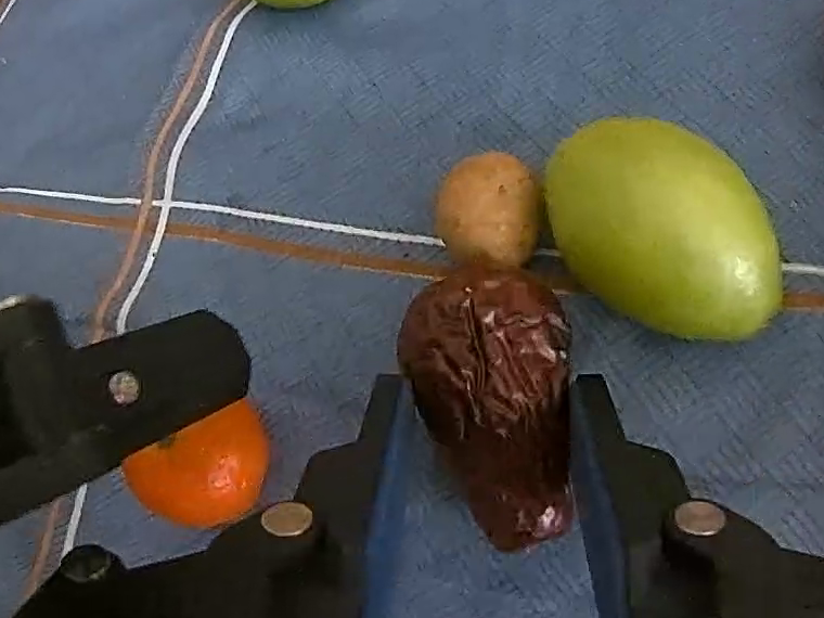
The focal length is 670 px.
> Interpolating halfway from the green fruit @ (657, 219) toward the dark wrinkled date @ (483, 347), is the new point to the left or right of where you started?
left
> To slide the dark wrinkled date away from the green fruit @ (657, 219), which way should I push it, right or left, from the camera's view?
left
